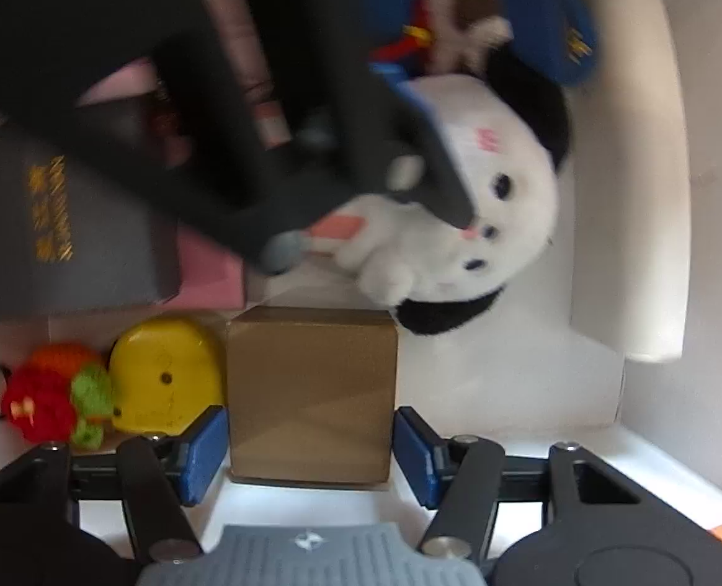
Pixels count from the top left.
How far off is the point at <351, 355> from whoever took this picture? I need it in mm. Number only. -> 141
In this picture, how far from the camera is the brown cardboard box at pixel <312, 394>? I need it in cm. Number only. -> 13.0
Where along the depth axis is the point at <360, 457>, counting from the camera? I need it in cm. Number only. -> 12.4
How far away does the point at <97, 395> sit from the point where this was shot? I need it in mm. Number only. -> 177
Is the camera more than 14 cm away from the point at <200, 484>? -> no
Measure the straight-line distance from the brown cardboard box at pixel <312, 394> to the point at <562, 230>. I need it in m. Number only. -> 0.151
